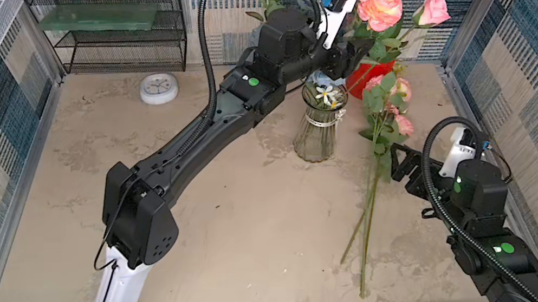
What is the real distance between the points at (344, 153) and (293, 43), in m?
0.51
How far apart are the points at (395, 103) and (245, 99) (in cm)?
57.1
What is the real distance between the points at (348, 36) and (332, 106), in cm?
18.1
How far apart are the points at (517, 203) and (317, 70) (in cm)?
69.8
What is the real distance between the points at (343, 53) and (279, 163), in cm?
43.8
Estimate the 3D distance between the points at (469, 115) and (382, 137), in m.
0.36
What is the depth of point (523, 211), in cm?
97.6
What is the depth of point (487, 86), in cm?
110.6
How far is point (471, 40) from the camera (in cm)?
116.8
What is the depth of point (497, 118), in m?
1.07
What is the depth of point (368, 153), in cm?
104.2
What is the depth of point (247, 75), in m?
0.62
